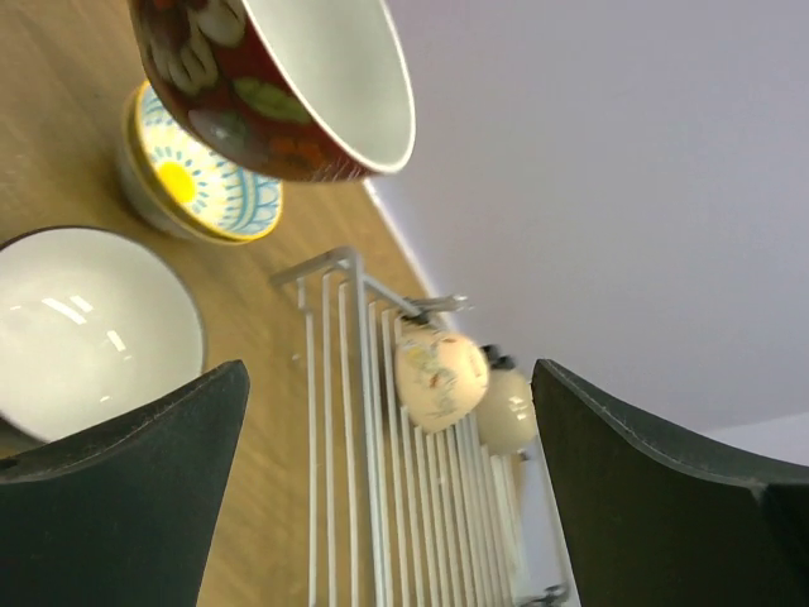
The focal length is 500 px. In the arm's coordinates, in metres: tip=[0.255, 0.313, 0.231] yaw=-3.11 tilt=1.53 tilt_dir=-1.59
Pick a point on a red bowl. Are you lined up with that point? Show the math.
Red bowl: pixel (293, 87)
Going straight down, the gripper lands at: (31, 489)
Gap right in the image: about -0.062 m (as if seen from straight overhead; perspective puts the point's pixel right of the landing spot)
Gap up in the image: about 0.054 m
Image right, in the arm's axes = (cos(yaw), sin(yaw)) = (cos(-3.11), sin(-3.11)) = (-1.000, -0.032)
Image up, in the arm's axes = (-sin(yaw), cos(yaw)) = (0.032, -1.000)
Move = gap right * image right + gap up * image up = -0.062 * (-1.000, -0.032) + 0.054 * (0.032, -1.000) = (0.064, -0.052) m
Goal = tip + move = (0.255, 0.313) + (0.064, -0.052) = (0.319, 0.261) m
Length of the move = sqrt(0.064^2 + (-0.052)^2) = 0.082 m
Lined up (within 0.02 m)? 0.082 >= 0.02, so no
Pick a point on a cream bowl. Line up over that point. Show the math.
Cream bowl: pixel (103, 334)
Going straight down, the gripper lands at: (31, 489)
Gap right in the image: about -0.008 m (as if seen from straight overhead; perspective puts the point's pixel right of the landing spot)
Gap up in the image: about 0.077 m
Image right, in the arm's axes = (cos(yaw), sin(yaw)) = (cos(-3.11), sin(-3.11)) = (-1.000, -0.032)
Image up, in the arm's axes = (-sin(yaw), cos(yaw)) = (0.032, -1.000)
Move = gap right * image right + gap up * image up = -0.008 * (-1.000, -0.032) + 0.077 * (0.032, -1.000) = (0.010, -0.077) m
Goal = tip + move = (0.255, 0.313) + (0.010, -0.077) = (0.265, 0.236) m
Length of the move = sqrt(0.010^2 + (-0.077)^2) = 0.078 m
Already lined up (within 0.02 m)? 0.078 >= 0.02, so no
